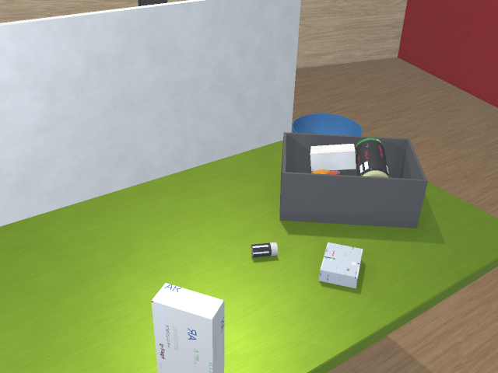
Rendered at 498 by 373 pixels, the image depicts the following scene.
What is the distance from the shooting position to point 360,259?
1023 mm

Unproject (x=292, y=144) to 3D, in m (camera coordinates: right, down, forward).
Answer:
(0.107, -0.101, 1.296)

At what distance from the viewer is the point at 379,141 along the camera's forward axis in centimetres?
122.4

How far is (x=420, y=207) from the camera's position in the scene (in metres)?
1.138

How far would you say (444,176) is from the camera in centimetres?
283.1

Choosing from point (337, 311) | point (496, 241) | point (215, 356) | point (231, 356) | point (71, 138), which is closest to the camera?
point (215, 356)

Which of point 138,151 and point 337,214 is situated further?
point 138,151

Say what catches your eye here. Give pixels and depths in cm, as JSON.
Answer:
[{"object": "jar", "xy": [371, 158], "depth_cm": 117.1}, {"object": "box", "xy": [341, 265], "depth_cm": 100.7}]

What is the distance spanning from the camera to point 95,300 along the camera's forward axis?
95.0 cm

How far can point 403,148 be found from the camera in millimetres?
1281

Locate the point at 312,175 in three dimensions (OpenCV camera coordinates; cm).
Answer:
(13.2, -2.4, 111.4)

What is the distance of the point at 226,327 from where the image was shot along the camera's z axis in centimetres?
90.3

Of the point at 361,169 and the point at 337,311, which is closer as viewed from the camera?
the point at 337,311

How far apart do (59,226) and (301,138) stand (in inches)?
23.07

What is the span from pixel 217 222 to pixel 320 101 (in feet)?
8.733

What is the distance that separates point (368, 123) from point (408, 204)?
2323 millimetres

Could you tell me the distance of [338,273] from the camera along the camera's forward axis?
0.988 metres

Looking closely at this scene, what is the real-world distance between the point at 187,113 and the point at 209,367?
891 millimetres
